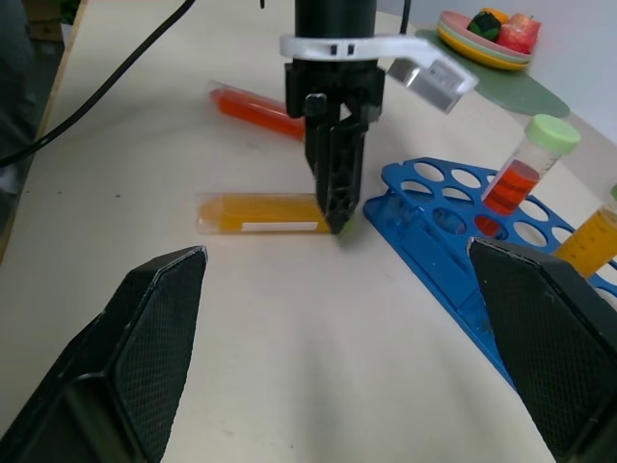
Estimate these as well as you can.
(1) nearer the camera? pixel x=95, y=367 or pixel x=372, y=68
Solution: pixel x=95, y=367
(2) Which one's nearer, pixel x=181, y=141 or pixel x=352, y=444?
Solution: pixel x=352, y=444
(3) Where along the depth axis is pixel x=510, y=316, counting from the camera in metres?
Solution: 0.082
